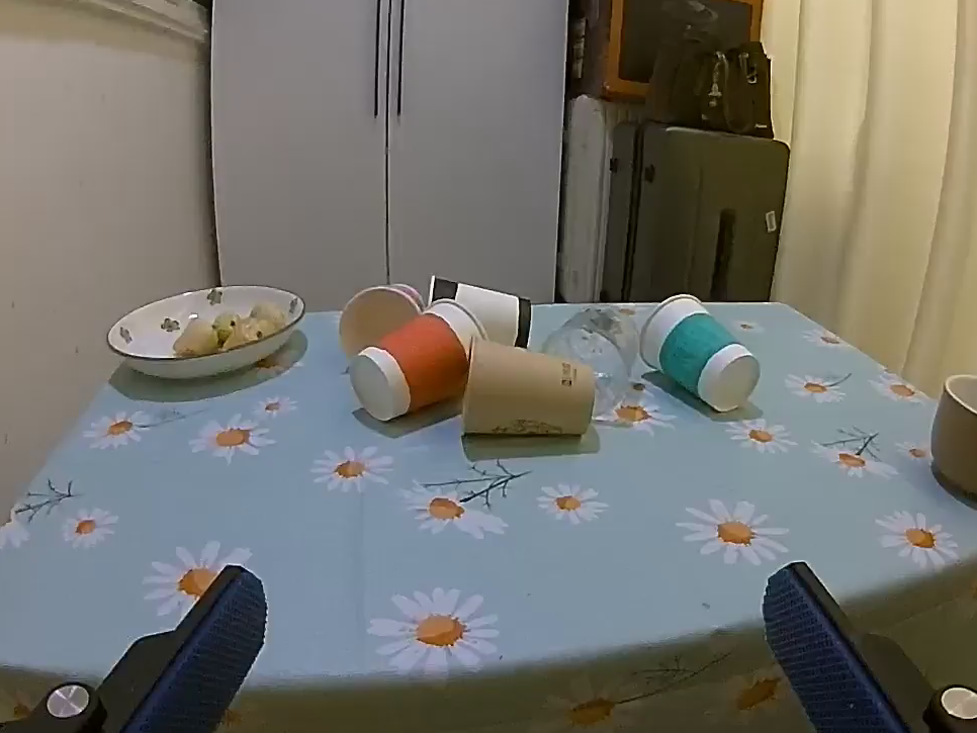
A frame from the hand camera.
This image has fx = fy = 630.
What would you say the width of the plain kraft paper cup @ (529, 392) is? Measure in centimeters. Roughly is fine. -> 6
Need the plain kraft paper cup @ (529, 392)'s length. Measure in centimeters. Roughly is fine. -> 9
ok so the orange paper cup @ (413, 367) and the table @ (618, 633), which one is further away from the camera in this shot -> orange paper cup
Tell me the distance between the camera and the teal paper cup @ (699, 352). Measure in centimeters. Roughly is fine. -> 49
